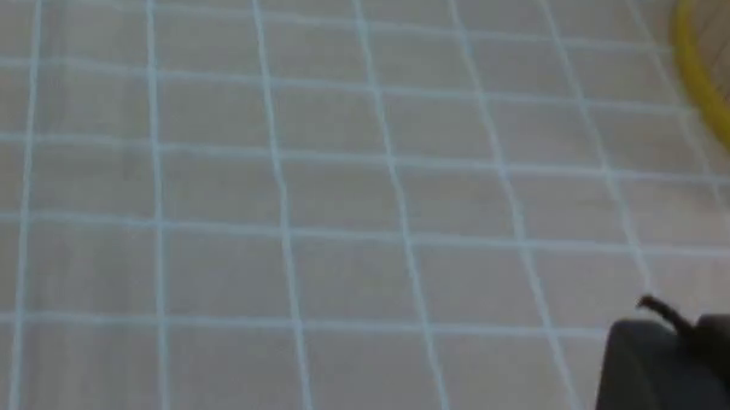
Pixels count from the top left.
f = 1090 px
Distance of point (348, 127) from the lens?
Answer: The distance between the lens and point (348, 127) is 17.7 in.
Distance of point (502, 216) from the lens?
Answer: The distance between the lens and point (502, 216) is 17.4 in.
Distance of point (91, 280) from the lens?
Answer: The distance between the lens and point (91, 280) is 14.7 in.
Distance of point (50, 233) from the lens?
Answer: The distance between the lens and point (50, 233) is 14.9 in.
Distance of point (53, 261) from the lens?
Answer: The distance between the lens and point (53, 261) is 14.7 in.
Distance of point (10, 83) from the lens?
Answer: The distance between the lens and point (10, 83) is 16.4 in.
